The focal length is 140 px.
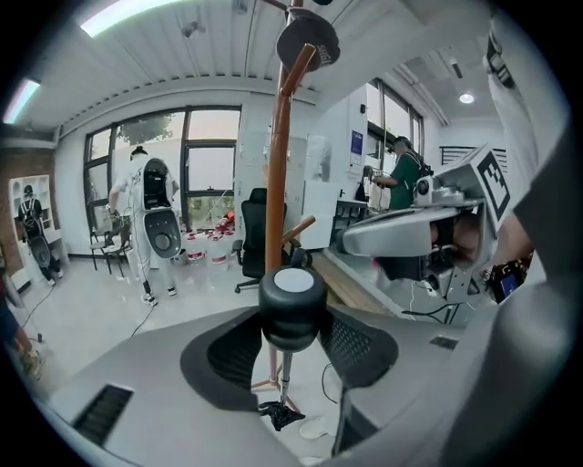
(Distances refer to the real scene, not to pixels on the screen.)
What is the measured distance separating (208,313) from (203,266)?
40.82 inches

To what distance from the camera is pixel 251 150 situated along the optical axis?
1565mm

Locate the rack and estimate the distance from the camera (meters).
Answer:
(276,181), 0.234 meters

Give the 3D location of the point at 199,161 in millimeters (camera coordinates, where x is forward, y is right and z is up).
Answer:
(2098, -1734, 1340)

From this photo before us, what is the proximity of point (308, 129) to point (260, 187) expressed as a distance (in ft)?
4.80

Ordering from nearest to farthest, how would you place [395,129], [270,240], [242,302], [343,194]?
[270,240], [242,302], [343,194], [395,129]

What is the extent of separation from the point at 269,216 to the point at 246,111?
2.58 m

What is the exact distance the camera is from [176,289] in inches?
55.18

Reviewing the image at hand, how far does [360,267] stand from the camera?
1591 mm

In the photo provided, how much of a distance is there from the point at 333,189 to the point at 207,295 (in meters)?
2.31

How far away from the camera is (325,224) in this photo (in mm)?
2131

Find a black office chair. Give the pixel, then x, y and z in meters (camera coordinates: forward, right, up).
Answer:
(255, 229), at (1.586, -0.444, 0.052)

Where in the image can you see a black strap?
[280,415]

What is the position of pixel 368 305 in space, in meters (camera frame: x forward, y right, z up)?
(1.102, 0.701, -0.665)

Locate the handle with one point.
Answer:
(291,306)

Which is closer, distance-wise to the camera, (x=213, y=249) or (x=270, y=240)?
(x=270, y=240)

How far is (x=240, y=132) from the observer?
1458mm

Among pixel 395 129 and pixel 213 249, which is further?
pixel 395 129

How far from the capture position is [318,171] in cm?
204.3

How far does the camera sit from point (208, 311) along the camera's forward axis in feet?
3.97

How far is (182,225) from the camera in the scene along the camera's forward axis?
2232mm
